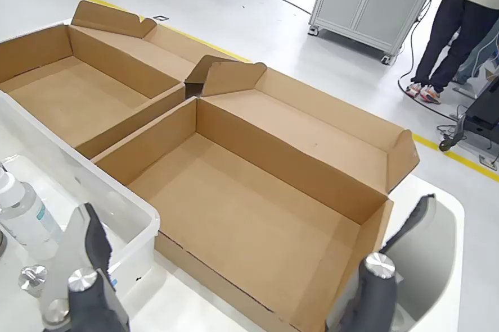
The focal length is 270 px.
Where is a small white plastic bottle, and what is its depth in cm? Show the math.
Position in the image: (13, 202)
Opposite edges: (0, 223), (34, 190)
Size in the image = √((34 - 0)² + (223 - 190)²) = 47 px
Physical size ≈ 4.1 cm
Distance from the camera = focal length × physical size / size in the image = 270 × 4.1 / 47 = 23.6 cm
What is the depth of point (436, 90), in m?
1.896
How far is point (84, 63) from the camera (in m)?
0.547
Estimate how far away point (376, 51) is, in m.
2.424
